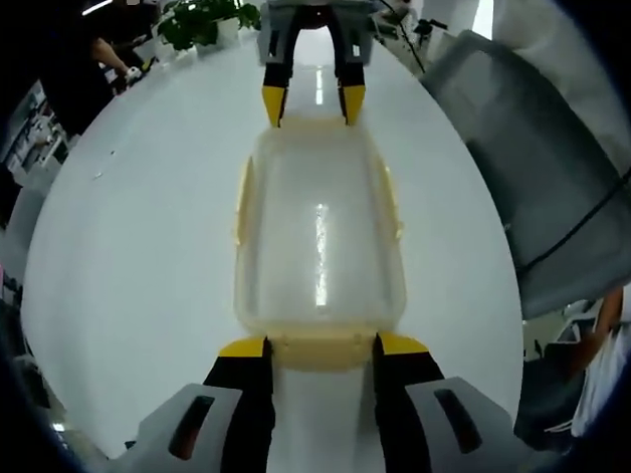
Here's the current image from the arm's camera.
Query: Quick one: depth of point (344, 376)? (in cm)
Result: Around 12 cm.
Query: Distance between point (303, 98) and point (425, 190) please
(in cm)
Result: About 20 cm.
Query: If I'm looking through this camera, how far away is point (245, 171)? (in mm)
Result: Roughly 181 mm.
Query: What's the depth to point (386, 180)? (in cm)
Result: About 17 cm.
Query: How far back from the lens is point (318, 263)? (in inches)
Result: Roughly 6 in.
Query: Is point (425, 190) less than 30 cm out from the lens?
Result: Yes.
